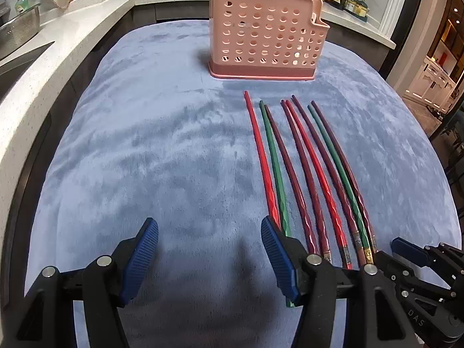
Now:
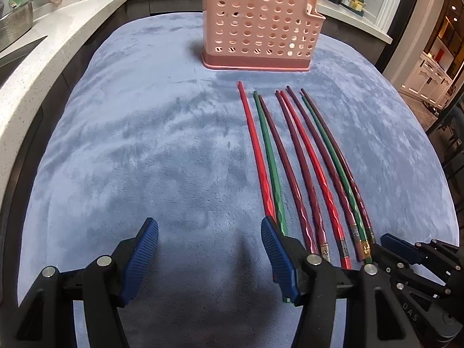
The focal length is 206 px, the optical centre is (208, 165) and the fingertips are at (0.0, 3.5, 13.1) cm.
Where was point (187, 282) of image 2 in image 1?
[192, 288]
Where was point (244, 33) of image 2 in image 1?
[250, 43]
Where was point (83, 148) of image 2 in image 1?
[92, 156]
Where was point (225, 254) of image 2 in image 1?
[232, 261]
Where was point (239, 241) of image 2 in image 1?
[244, 248]
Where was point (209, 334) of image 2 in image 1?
[214, 338]
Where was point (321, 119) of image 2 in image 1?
[326, 128]
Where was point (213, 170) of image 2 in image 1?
[220, 180]
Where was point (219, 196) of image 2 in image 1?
[226, 205]
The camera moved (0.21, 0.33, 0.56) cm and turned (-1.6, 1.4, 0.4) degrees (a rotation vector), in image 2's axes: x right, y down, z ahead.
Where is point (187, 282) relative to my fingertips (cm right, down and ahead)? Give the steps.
Match in image 1: (192, 288)
Lens distortion: too large to triangulate
Depth ≈ 13.9 cm
Right of the camera ≈ -1.6 cm
Down from the camera ≈ 9.0 cm
Offset = (right, down, depth) - fingertips = (-1.6, 9.0, 13.9) - (0.0, 3.5, 13.1) = (-1.6, 5.5, 0.8) cm
Between the fingers? no
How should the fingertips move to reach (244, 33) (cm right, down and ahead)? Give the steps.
Match in image 1: (250, 43)
Lens distortion: too large to triangulate
Depth ≈ 23.7 cm
Right of the camera ≈ 5.0 cm
Down from the camera ≈ -18.0 cm
Offset = (right, down, depth) - fingertips = (5.0, -18.0, 23.7) - (0.0, 3.5, 13.1) = (5.0, -21.5, 10.6) cm
Between the fingers? no
